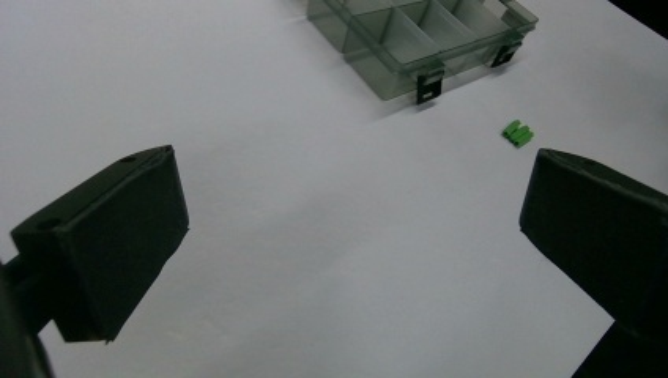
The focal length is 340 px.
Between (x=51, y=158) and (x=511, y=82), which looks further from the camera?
(x=511, y=82)

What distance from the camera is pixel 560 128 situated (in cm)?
32.4

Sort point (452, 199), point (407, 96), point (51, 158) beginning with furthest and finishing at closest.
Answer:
point (407, 96) → point (452, 199) → point (51, 158)

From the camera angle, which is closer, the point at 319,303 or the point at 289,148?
the point at 319,303

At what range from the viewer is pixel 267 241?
0.204m

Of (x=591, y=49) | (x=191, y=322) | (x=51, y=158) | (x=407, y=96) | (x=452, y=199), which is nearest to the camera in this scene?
(x=191, y=322)

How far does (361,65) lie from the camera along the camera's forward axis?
11.53 inches

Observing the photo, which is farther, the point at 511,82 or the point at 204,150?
the point at 511,82

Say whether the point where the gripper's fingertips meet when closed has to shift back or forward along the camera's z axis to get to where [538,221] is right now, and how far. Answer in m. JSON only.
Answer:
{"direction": "back", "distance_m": 0.023}

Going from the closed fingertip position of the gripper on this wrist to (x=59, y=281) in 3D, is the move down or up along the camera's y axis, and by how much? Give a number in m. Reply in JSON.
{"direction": "down", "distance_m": 0.020}

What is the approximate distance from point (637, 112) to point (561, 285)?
26.5cm

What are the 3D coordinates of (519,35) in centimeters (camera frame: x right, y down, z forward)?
(17.8, -14.8, 32.6)

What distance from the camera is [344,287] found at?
200mm

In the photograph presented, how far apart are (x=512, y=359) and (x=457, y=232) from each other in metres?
0.082

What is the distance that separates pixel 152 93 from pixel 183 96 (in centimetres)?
2.1

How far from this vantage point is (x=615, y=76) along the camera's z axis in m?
0.399

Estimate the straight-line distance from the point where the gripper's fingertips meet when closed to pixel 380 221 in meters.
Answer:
0.126

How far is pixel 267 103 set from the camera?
26.2 centimetres

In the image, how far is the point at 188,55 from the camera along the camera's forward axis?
270mm

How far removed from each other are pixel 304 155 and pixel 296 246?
0.227 ft

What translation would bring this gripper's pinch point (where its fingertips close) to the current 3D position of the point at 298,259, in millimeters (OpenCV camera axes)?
(-26, 46, 95)

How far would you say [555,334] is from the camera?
0.698ft

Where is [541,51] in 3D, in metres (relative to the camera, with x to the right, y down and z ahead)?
(0.240, -0.160, 0.393)

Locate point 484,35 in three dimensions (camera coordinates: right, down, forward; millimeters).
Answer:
(150, -153, 338)

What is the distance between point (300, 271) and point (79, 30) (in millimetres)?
251

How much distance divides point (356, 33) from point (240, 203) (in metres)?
0.167

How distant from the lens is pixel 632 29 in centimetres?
47.7
